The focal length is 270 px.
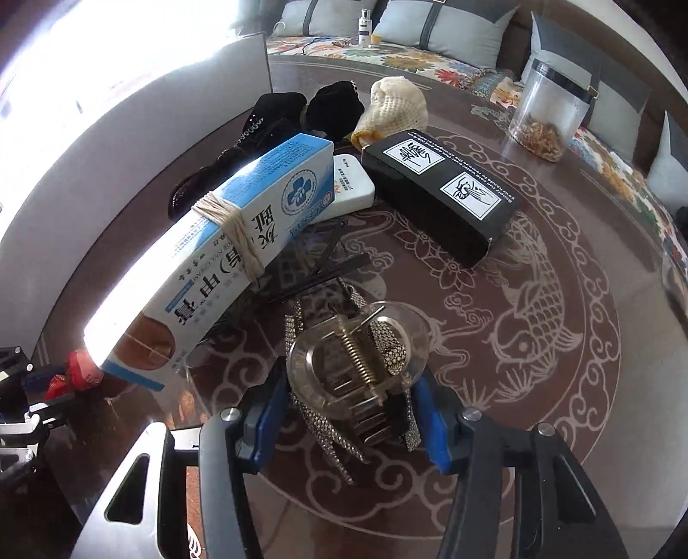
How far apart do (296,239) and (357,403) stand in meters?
0.111

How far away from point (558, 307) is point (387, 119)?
192 millimetres

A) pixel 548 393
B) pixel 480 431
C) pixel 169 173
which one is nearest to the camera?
pixel 480 431

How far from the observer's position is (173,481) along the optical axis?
0.050 meters

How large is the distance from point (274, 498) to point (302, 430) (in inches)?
1.63

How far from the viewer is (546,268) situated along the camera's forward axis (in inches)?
6.25

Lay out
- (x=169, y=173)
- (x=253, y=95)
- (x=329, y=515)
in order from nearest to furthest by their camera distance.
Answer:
(x=329, y=515)
(x=169, y=173)
(x=253, y=95)

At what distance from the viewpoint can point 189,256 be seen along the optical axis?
0.082 m

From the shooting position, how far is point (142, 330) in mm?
74

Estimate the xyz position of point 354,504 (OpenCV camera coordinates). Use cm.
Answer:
(0.3, 10.2, 10.0)

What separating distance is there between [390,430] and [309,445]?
0.041 meters

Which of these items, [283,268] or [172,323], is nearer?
[172,323]

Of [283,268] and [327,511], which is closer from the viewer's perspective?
[327,511]

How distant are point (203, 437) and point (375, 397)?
0.199ft

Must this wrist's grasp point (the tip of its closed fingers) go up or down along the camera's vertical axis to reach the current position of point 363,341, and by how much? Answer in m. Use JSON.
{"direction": "up", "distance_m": 0.019}

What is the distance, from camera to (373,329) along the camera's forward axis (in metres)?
0.104

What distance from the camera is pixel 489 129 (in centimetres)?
24.8

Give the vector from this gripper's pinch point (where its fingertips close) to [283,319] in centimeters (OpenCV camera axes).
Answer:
(-3.7, -2.3, 1.3)

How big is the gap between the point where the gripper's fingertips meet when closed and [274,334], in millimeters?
44

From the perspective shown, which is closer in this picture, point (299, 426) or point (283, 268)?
point (299, 426)

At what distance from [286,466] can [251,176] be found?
13.5 centimetres

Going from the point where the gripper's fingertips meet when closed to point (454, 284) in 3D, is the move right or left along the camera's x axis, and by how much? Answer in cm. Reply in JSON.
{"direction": "right", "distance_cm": 6.3}

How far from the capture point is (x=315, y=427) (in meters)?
0.107

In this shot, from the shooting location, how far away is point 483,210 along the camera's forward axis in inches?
5.32

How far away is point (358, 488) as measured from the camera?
104mm

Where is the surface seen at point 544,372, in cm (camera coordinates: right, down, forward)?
(12.1, 4.8, 12.6)

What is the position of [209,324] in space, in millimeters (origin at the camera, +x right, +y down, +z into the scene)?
(-64, 13, 109)
